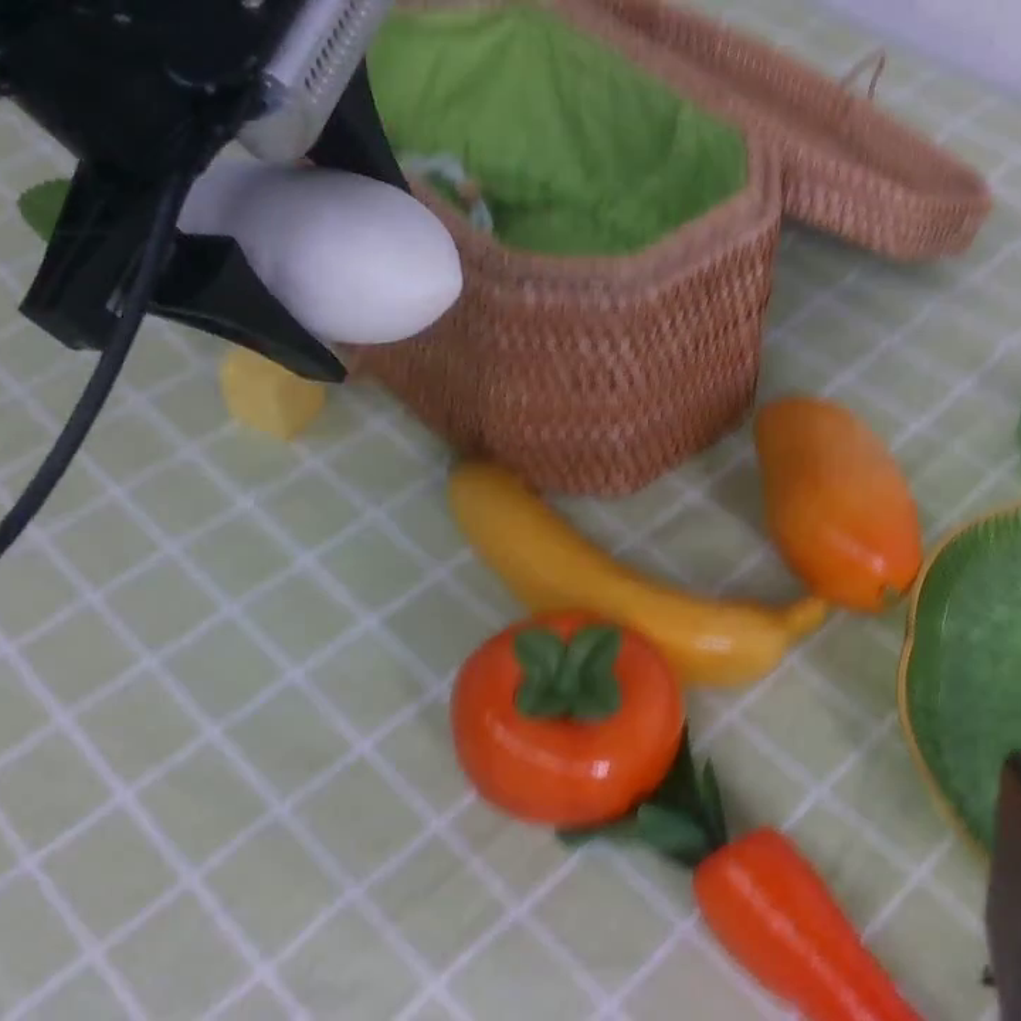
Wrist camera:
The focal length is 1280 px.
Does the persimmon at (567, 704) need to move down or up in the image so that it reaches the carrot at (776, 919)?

down

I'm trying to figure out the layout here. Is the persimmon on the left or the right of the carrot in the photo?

left

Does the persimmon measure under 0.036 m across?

no

